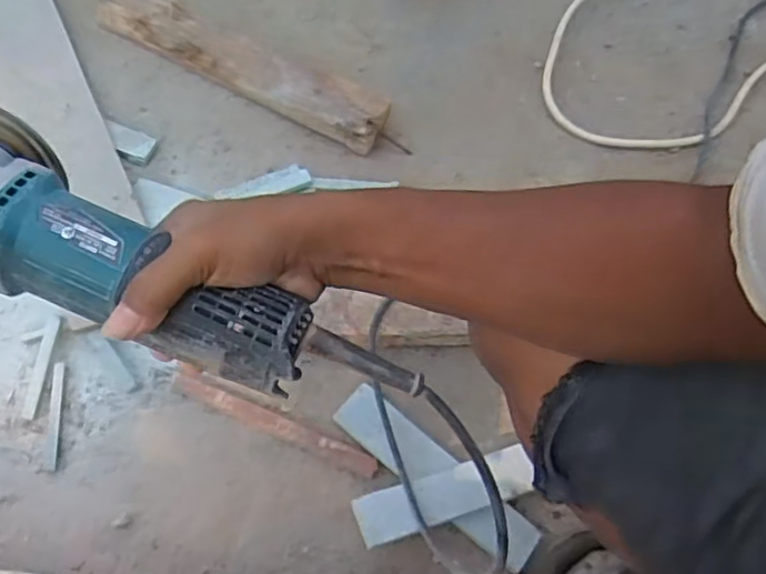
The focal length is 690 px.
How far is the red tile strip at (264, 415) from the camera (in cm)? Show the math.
Edges: (175, 374), (379, 469)
Real size: about 20.7 cm
Apparent size = sqrt((379 - 175)^2 + (469 - 374)^2) = 225 px
Distance = focal length * real size / apparent size = 690 * 20.7 / 225 = 63.5 cm
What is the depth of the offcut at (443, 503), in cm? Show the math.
Edges: (359, 527), (532, 467)
Real size: about 15.9 cm
Apparent size = sqrt((532 - 359)^2 + (527 - 467)^2) = 183 px
Distance = focal length * real size / apparent size = 690 * 15.9 / 183 = 60.0 cm
